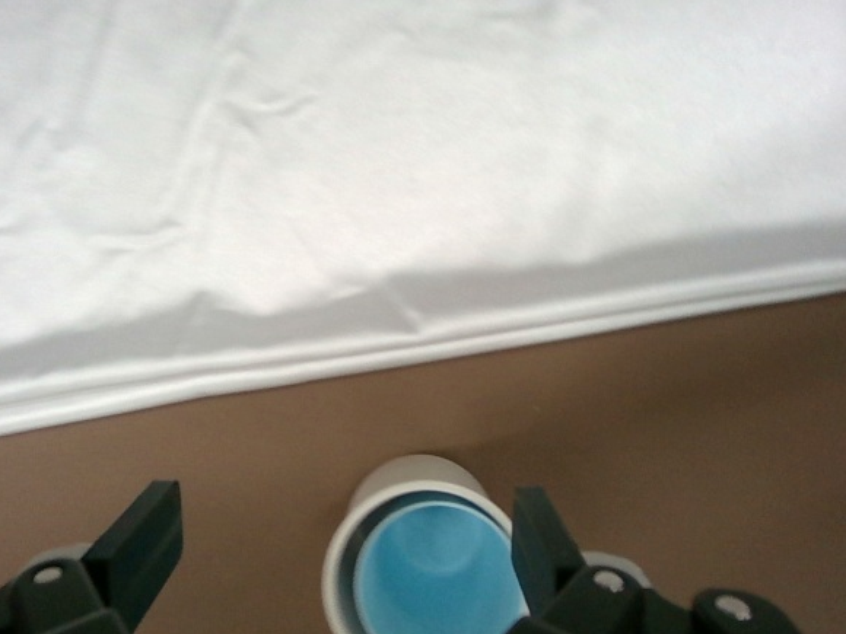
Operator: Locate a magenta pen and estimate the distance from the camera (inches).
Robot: I don't see any magenta pen in this image.
